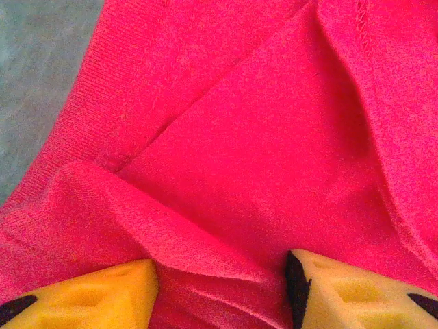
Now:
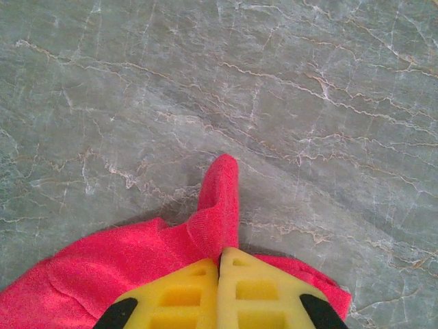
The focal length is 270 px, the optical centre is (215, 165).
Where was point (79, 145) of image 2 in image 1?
out of view
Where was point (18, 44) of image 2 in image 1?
out of view
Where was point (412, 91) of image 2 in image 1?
out of view
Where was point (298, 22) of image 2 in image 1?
out of view
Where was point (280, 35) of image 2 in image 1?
out of view
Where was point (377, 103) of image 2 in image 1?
out of view
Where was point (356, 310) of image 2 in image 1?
out of view
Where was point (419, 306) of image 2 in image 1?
out of view
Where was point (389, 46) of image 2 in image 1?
out of view
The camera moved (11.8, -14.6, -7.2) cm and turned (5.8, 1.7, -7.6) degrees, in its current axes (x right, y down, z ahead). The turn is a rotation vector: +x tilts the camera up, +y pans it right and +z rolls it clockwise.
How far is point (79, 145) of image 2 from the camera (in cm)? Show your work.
Match in image 1: out of view, so can't triangulate
Depth by eye ≈ 16.7 cm
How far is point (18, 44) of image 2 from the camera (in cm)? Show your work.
Match in image 1: out of view, so can't triangulate
Depth by eye ≈ 16.6 cm
